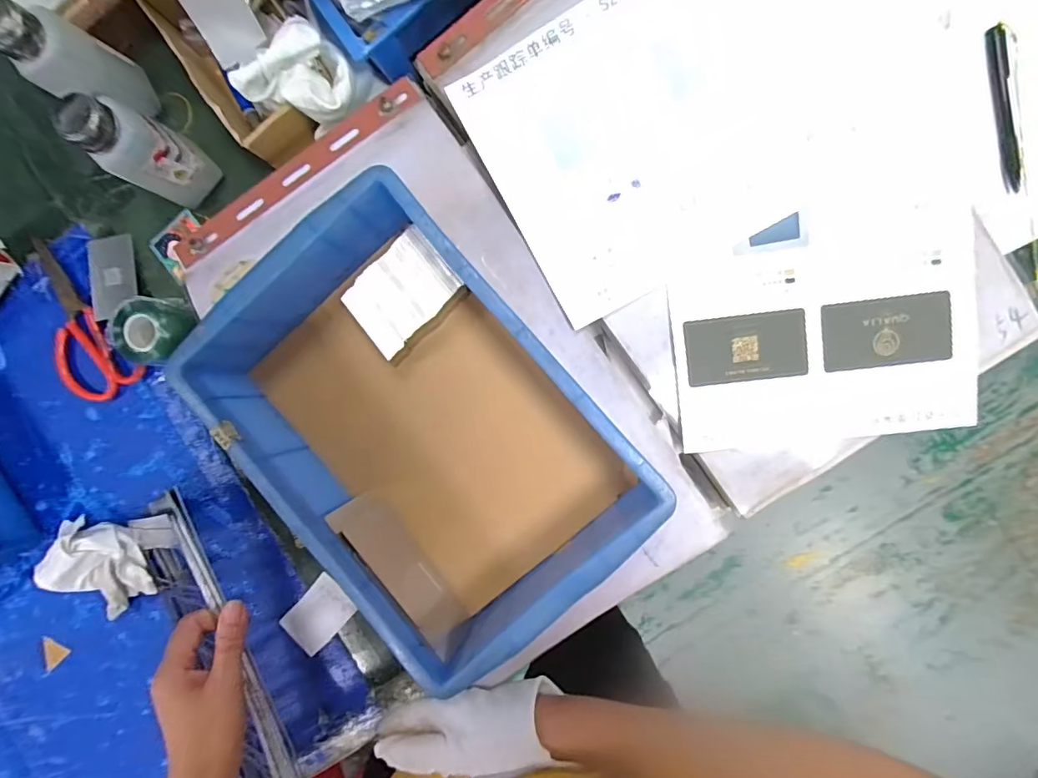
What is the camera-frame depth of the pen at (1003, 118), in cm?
41.5
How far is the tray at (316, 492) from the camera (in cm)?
35.1
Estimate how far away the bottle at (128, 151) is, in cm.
45.5
